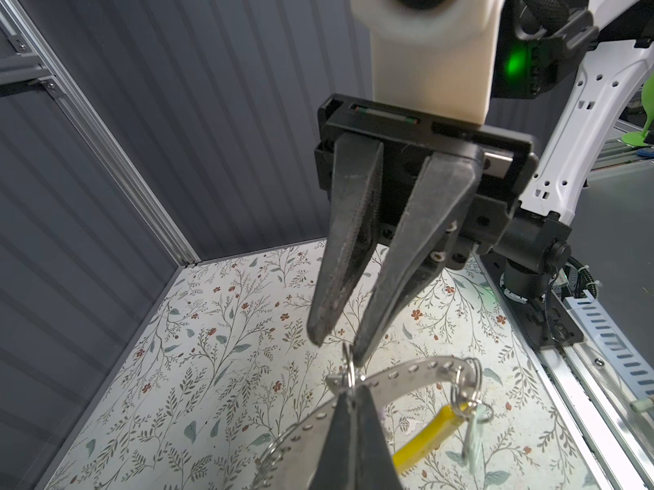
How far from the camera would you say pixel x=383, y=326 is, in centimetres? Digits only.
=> 10.3
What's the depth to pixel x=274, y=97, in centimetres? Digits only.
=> 57.4
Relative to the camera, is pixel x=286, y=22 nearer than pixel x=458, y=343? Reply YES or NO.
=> NO
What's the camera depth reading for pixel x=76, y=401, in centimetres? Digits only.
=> 53.2
